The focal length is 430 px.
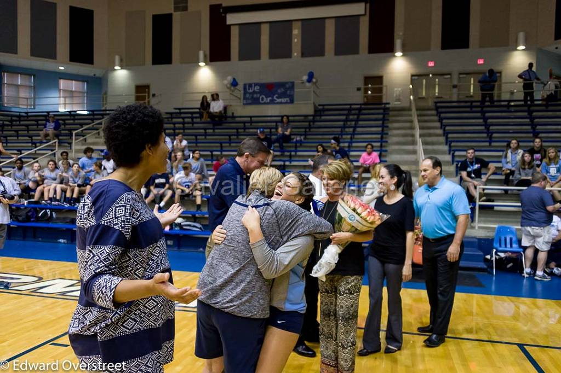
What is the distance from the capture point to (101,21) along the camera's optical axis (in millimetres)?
19984

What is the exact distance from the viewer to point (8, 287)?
5.74m

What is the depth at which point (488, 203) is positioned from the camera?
8523mm

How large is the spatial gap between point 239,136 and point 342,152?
5204 millimetres

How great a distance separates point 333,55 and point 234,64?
4.30m

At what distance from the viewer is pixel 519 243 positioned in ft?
26.1

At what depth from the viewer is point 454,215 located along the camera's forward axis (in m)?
4.06

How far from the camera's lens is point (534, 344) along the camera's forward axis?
4.03 metres

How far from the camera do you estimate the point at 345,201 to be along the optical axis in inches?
112

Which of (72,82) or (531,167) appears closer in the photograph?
(531,167)

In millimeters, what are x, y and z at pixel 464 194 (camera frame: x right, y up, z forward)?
(1717, -79, 4023)

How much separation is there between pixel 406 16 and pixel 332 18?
2902 millimetres

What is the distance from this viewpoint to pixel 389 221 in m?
3.79

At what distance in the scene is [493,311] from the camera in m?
5.09

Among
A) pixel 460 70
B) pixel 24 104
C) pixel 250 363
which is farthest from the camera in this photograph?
pixel 24 104

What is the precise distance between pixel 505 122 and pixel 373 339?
11834 mm

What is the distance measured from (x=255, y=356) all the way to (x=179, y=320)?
8.82 feet

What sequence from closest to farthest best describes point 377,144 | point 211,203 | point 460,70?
point 211,203 < point 377,144 < point 460,70

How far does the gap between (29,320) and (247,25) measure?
53.3 ft

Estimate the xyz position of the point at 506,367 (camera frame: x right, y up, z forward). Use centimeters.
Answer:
(186, -149, 354)

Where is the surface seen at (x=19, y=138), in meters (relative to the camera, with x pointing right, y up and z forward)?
(-9.95, 1.83, 16.41)

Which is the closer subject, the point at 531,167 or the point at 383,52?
the point at 531,167
